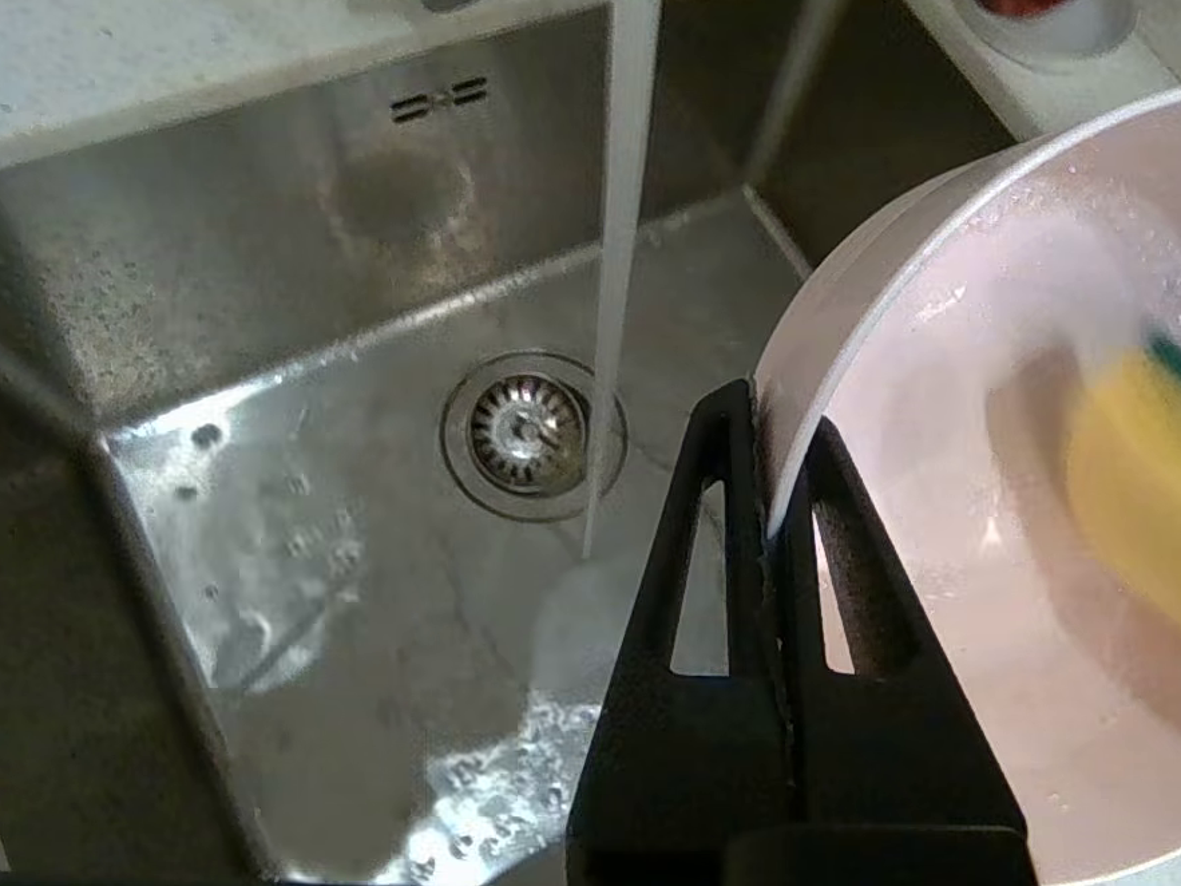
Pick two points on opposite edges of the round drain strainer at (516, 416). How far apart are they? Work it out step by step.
True size ≈ 11.2 cm
Edge pixels: (513, 518), (519, 352)
Apparent size = √((519 - 513)² + (518 - 352)²) = 166 px
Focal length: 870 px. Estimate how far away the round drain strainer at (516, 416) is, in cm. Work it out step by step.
Distance = focal length · true size / apparent size = 870 · 11.2 / 166 = 58.7 cm
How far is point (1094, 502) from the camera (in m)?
0.181
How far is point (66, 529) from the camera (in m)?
0.422
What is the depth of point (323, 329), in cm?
52.5
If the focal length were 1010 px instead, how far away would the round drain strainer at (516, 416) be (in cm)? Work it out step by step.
Distance = focal length · true size / apparent size = 1010 · 11.2 / 166 = 68.1 cm
